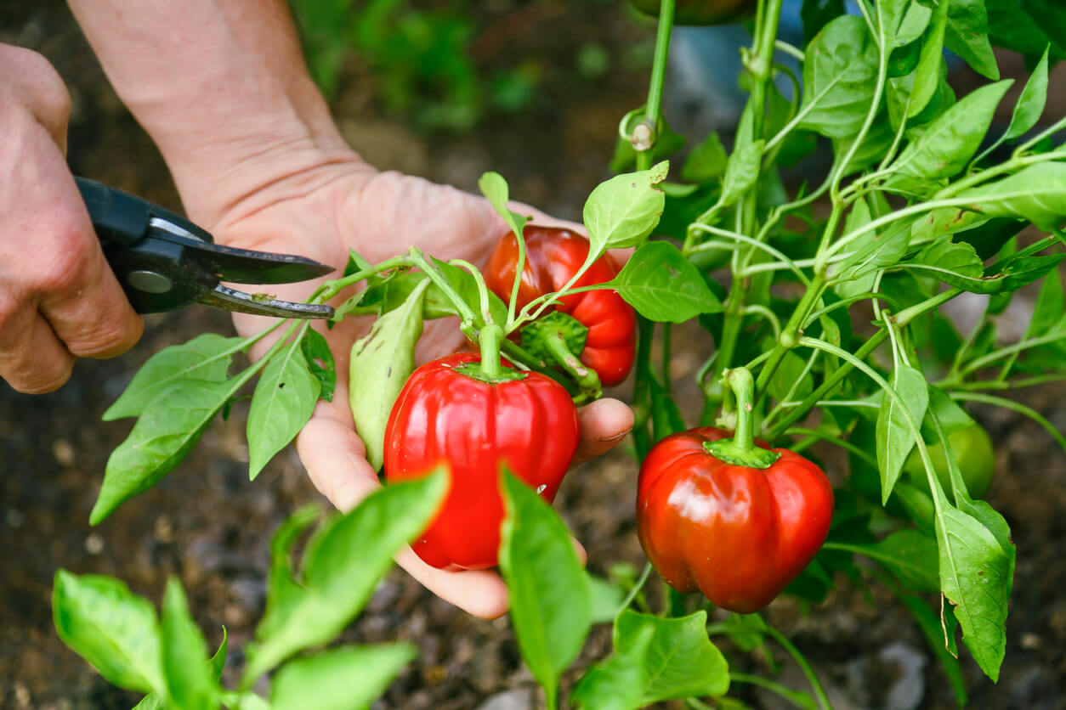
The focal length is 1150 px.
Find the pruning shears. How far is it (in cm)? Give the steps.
Location: (188, 260)
Endpoints: (89, 215), (332, 313)
Apparent size = √((332 − 89)² + (313 − 215)²) = 262 px
Actual size ≈ 10.7 cm
Distance from the camera = focal length × actual size / apparent size = 1150 × 10.7 / 262 = 47.0 cm
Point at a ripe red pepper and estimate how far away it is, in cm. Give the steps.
Location: (477, 448)
Endpoints: (434, 566), (508, 368)
Apparent size = √((508 − 434)² + (566 − 368)²) = 211 px
Actual size ≈ 8.1 cm
Distance from the camera = focal length × actual size / apparent size = 1150 × 8.1 / 211 = 44.1 cm
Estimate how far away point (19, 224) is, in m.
0.462
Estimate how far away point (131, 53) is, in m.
0.607
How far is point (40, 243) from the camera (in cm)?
45.8
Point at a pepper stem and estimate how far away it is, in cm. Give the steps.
Location: (744, 427)
Endpoints: (738, 368), (745, 466)
Apparent size = √((745 − 738)² + (466 − 368)²) = 98 px
Actual size ≈ 3.9 cm
Distance from the camera = focal length × actual size / apparent size = 1150 × 3.9 / 98 = 45.8 cm
